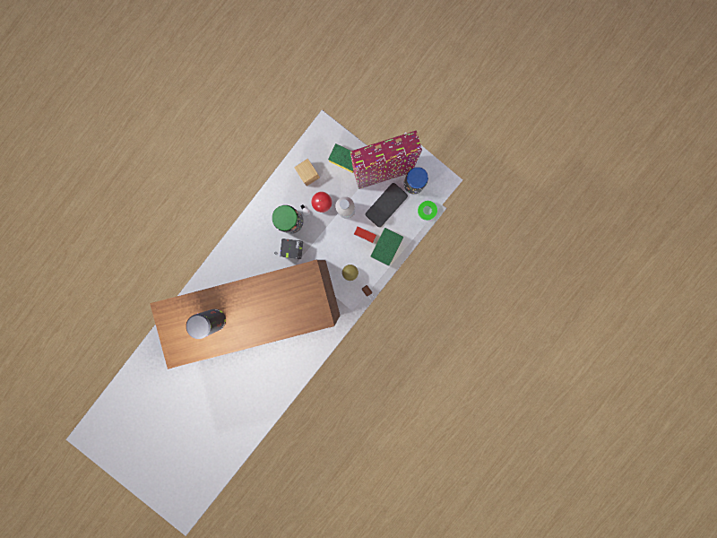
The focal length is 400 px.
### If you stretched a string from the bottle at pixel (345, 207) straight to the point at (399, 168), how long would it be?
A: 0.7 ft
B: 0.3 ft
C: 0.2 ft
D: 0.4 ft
A: 0.7 ft

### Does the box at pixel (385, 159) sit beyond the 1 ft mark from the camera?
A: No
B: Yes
B: Yes

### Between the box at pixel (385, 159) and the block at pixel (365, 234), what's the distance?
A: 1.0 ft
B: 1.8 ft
A: 1.0 ft

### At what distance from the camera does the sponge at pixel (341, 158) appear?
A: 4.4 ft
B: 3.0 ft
A: 4.4 ft

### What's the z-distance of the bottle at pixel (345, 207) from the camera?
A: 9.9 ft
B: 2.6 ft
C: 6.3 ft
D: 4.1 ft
D: 4.1 ft

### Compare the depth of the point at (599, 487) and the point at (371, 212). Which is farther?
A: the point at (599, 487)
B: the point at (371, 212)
A: the point at (599, 487)

